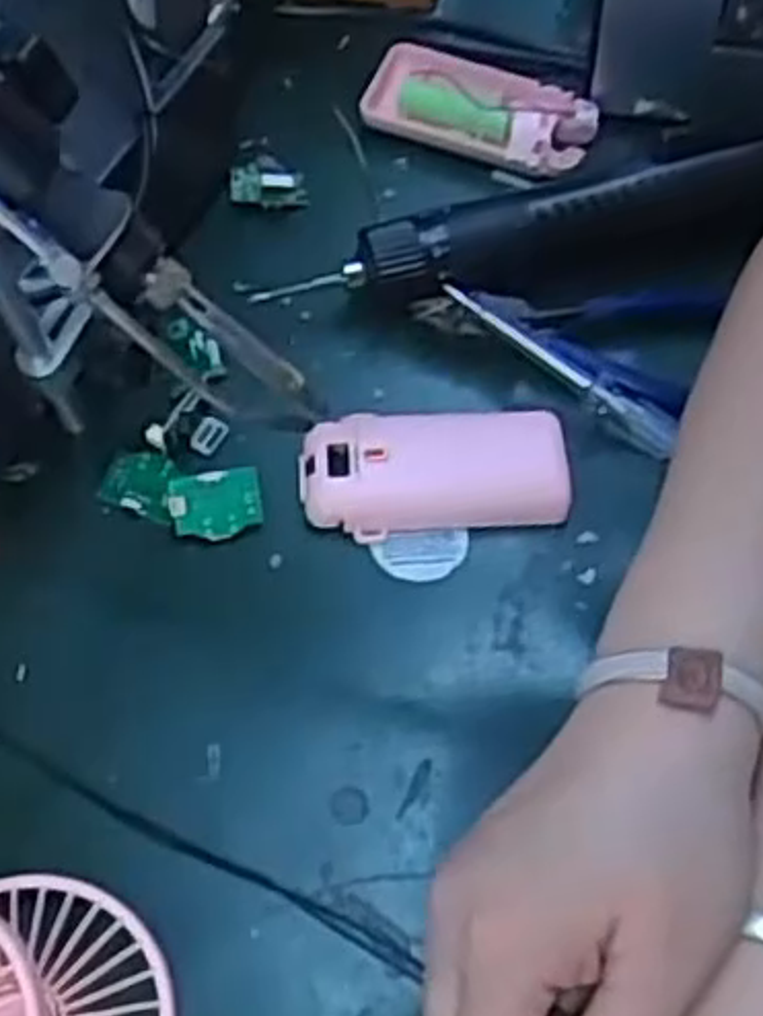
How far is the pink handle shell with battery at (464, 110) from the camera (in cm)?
54.6
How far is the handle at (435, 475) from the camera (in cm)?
45.7
